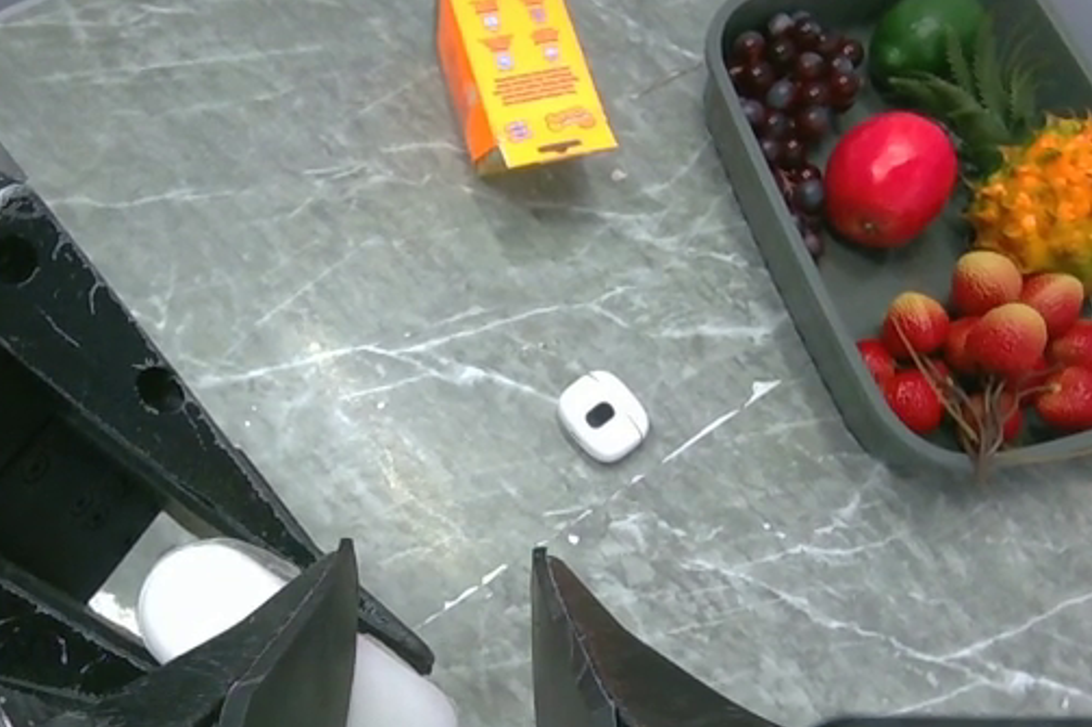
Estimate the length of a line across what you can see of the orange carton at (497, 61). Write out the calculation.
Real size ≈ 8.9 cm
Opposite edges: (447, 79), (574, 36)
Size in the image = sqrt((574 - 447)^2 + (79 - 36)^2) = 134 px
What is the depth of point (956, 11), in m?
0.568
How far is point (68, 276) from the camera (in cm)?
14.0
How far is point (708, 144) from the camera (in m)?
0.599
